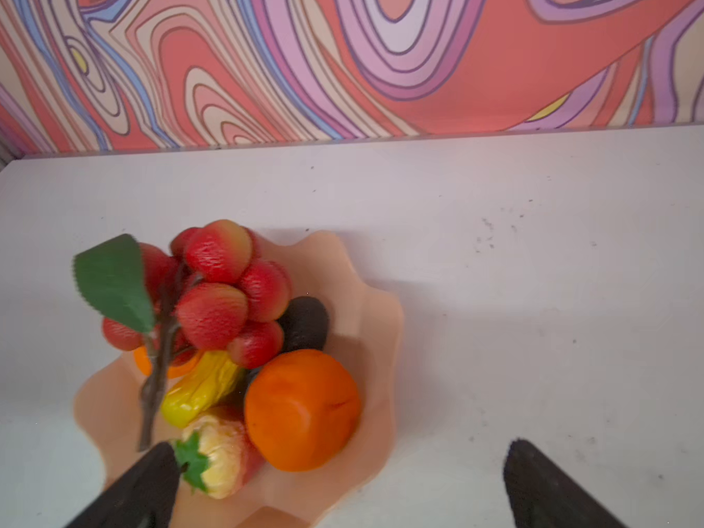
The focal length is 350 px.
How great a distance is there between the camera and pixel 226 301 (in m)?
0.212

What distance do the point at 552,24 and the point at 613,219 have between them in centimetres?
23.4

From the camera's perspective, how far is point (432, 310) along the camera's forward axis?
341mm

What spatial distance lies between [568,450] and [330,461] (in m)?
0.174

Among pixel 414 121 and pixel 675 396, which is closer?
pixel 675 396

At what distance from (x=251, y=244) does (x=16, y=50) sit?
623 millimetres

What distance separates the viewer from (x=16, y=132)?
2.090 ft

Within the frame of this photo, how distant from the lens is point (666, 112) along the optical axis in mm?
478

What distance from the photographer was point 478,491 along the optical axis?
253 mm

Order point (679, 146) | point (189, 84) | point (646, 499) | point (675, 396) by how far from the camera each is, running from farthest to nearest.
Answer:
1. point (189, 84)
2. point (679, 146)
3. point (675, 396)
4. point (646, 499)

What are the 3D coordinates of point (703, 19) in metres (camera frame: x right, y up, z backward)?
(0.394, 0.258, -0.406)

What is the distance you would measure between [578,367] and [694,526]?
10.4 centimetres

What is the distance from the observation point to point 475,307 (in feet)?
1.108

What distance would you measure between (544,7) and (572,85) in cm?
10.4

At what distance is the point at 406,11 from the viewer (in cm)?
43.7

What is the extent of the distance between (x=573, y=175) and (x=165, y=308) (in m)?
0.451

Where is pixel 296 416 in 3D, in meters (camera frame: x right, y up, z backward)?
(-0.036, -0.092, -0.227)

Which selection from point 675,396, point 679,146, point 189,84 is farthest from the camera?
point 189,84

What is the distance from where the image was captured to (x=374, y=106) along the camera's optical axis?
526 mm

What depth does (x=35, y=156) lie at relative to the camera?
2.150ft

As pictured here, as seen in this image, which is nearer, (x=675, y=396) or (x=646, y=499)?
(x=646, y=499)

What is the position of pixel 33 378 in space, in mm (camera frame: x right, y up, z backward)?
(-328, -110, -350)
